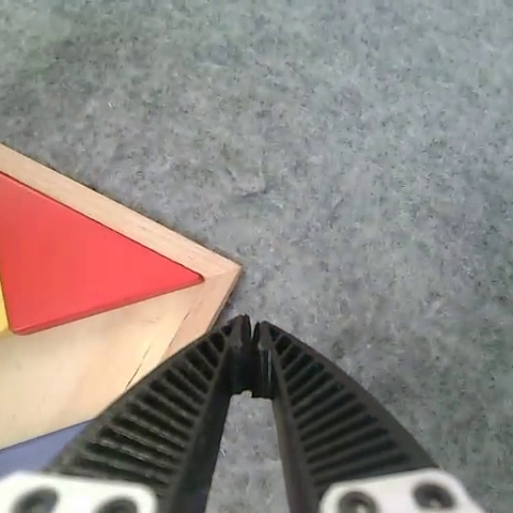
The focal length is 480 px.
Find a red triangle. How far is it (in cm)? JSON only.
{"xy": [64, 257], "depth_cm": 17.9}
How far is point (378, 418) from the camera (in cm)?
9.2
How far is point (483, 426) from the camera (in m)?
0.183
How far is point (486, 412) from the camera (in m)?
0.185
